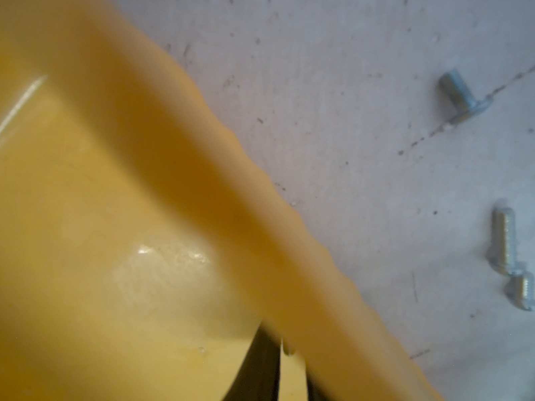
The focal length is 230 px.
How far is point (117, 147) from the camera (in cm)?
7.8
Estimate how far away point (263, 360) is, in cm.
6.9
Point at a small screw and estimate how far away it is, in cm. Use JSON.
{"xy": [518, 289], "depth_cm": 9.4}
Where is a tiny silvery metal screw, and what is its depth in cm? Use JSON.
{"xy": [469, 107], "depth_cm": 7.8}
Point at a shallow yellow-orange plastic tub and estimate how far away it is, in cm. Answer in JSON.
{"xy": [140, 244], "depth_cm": 8.7}
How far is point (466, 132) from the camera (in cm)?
8.0
